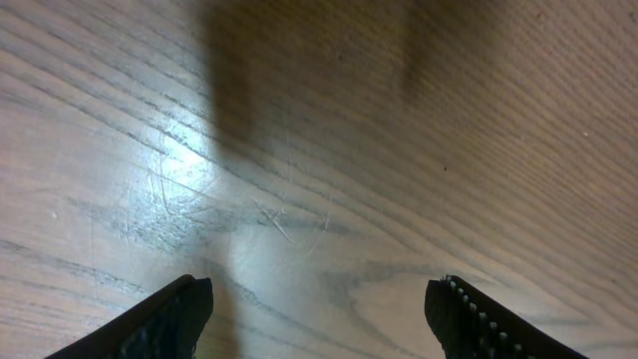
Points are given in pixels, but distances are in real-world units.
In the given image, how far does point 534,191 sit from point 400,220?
0.078 metres

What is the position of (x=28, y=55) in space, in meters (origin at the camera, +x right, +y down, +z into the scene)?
(-0.103, -0.044, 0.113)

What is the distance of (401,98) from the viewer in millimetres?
142

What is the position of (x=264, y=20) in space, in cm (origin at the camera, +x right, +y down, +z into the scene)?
(-2.1, -6.0, 12.0)

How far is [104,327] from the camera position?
64 millimetres

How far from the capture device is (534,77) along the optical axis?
14.8 centimetres

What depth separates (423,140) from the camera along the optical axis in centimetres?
15.2

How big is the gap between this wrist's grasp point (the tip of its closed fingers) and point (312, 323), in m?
0.110

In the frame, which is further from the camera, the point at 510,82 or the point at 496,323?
the point at 510,82

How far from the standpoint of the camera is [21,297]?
0.154m

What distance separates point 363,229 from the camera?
0.168m

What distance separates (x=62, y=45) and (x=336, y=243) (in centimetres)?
14.0

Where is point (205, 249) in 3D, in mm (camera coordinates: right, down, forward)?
(-57, 34, 159)

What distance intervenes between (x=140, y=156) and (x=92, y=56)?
4.0 centimetres

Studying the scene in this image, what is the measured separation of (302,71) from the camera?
13.0 cm

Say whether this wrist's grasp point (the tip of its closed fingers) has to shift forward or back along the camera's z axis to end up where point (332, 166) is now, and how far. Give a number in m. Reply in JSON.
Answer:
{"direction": "forward", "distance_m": 0.055}

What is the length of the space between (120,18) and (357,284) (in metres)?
0.164

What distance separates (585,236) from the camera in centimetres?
19.8

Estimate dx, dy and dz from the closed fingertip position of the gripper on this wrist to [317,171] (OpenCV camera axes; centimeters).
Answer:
(-0.1, -3.8, 5.5)

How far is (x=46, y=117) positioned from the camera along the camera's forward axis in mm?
122

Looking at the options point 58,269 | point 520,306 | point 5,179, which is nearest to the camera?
point 5,179

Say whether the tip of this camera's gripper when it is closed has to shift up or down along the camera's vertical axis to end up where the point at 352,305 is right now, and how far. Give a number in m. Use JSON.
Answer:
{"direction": "down", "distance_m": 0.040}

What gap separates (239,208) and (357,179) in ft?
0.188

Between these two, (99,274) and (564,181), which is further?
(564,181)

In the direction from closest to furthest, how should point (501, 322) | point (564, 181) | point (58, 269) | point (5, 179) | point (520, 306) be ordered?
point (501, 322) → point (5, 179) → point (58, 269) → point (564, 181) → point (520, 306)

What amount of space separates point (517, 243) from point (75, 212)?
0.760 feet

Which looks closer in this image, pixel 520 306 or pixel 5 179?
pixel 5 179
